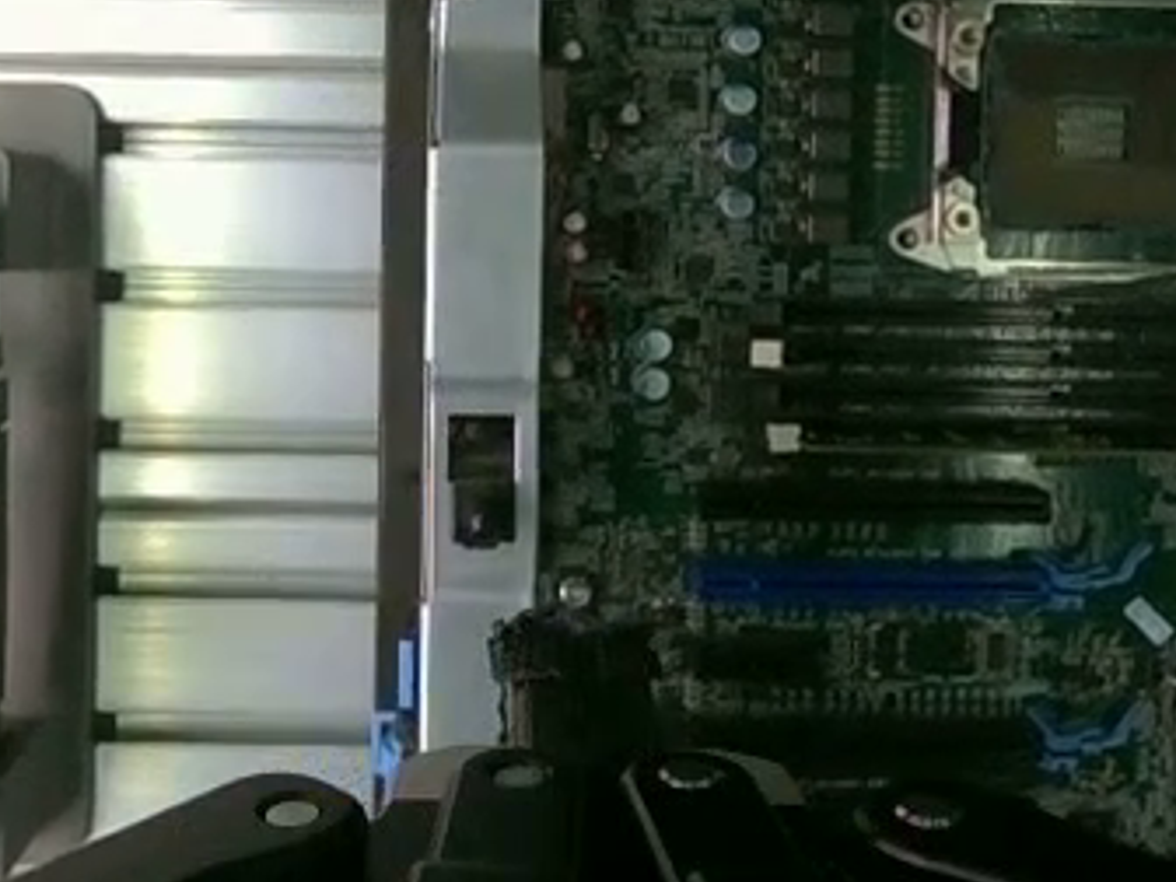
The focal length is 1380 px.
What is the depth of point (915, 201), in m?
0.35
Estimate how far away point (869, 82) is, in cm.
35.2
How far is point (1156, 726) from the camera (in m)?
0.36
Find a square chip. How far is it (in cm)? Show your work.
Position in the image: (1090, 138)
Edges: (1093, 36), (1093, 232)
Size in pixels = 232 - 36 = 196 px
Real size ≈ 5.0 cm
Distance = focal length * real size / size in pixels = 1380 * 5.0 / 196 = 35.2 cm
